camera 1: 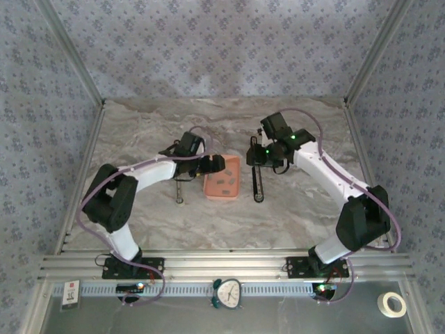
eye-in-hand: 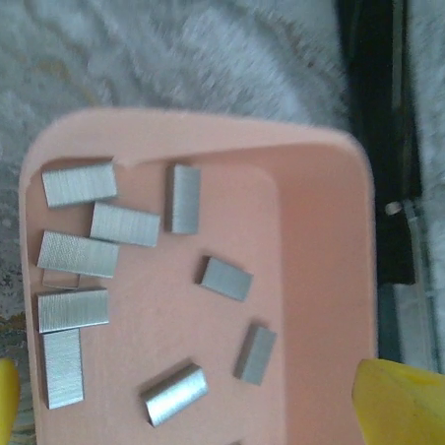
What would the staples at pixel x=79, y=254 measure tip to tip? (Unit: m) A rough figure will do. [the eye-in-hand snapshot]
0.03 metres.

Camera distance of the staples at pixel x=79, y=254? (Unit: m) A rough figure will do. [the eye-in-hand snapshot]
0.13 metres.

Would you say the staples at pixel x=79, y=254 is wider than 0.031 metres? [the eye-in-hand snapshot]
Nope.

